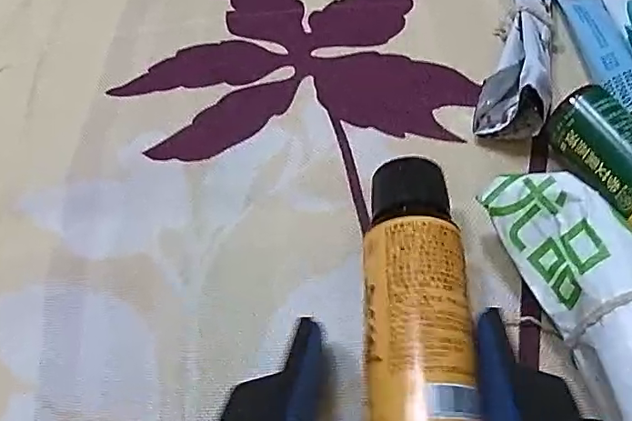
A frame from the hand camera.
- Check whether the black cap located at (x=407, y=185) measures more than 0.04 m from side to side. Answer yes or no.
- No
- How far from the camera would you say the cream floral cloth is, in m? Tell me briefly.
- Approximately 0.154 m.
